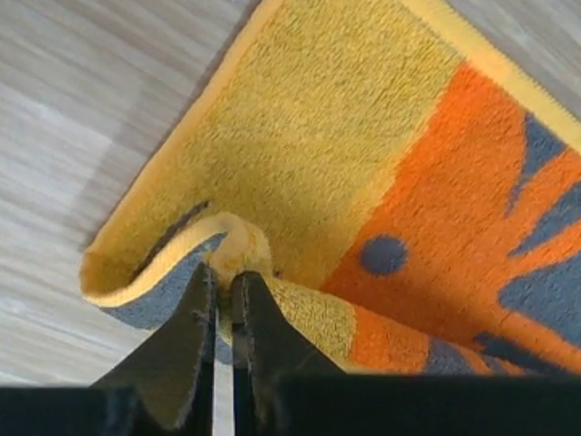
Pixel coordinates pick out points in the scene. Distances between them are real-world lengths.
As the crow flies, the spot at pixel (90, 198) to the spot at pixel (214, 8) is 2.8 inches.
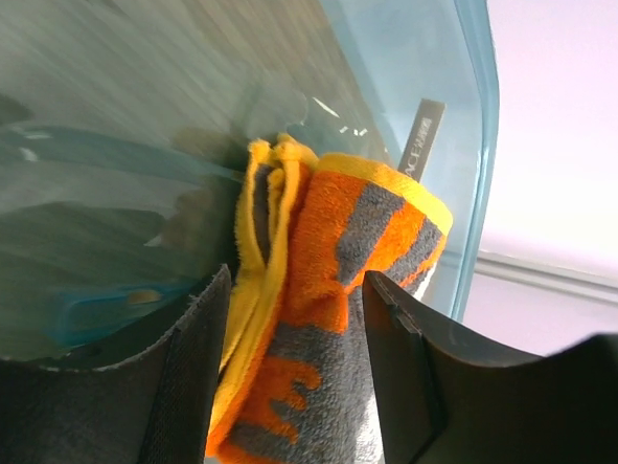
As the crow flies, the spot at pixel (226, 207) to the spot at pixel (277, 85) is 2.2 inches.
